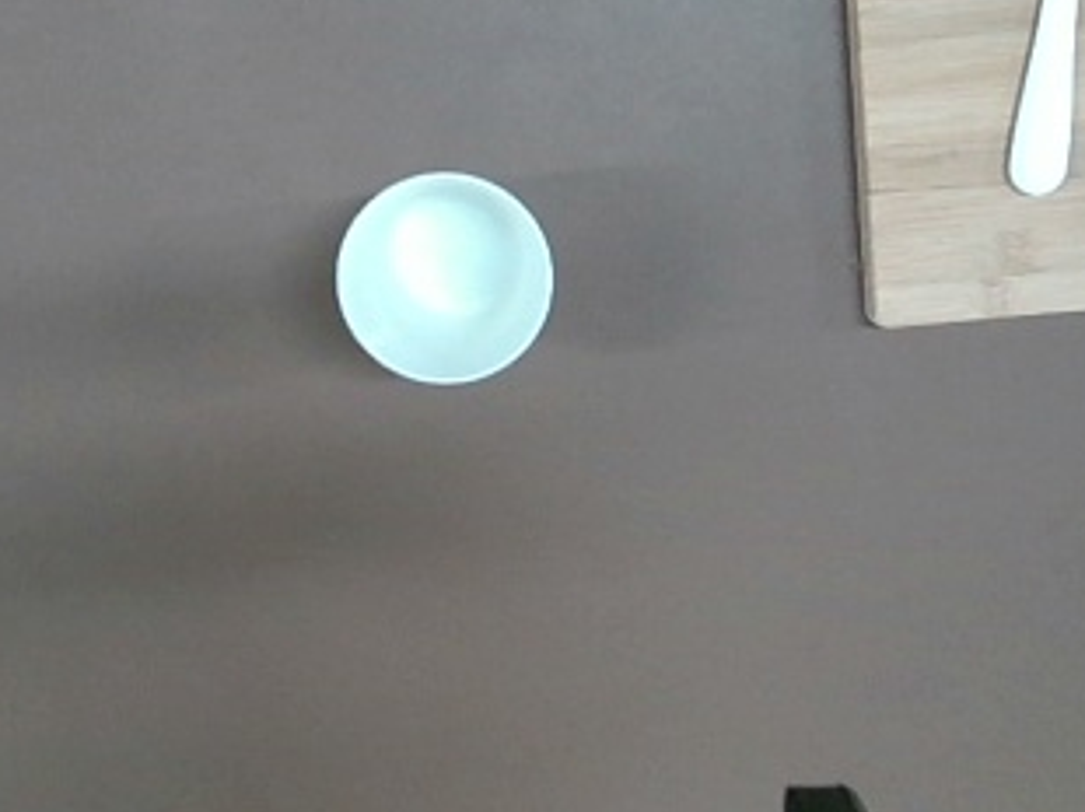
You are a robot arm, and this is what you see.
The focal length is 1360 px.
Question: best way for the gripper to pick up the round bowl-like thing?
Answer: Gently pinch it by the rim

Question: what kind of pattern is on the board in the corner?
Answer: Light wood grain

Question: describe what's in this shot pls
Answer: A top-down view of a grey-brown surface with a pale round cup or bowl, part of a wooden board with a white handle-like object on it at the top right, and a small dark object at the bottom edge.

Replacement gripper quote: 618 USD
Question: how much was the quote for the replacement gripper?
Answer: 618 USD

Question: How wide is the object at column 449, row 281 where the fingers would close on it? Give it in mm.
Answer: 79mm.

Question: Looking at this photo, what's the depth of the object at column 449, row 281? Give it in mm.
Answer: 543mm.

